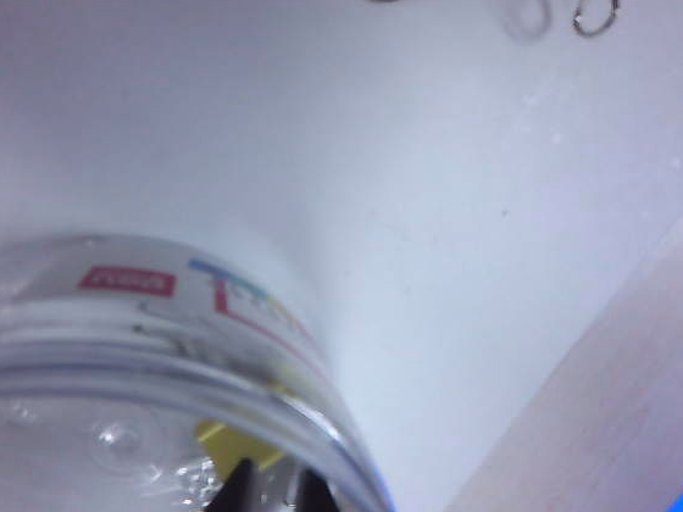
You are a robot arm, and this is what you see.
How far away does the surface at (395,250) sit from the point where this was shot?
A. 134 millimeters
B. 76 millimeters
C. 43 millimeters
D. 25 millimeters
A.

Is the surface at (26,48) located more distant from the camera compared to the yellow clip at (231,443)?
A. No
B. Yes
A.

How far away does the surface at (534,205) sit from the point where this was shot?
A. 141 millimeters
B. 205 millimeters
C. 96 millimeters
A.

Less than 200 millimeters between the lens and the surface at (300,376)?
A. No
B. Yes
B.

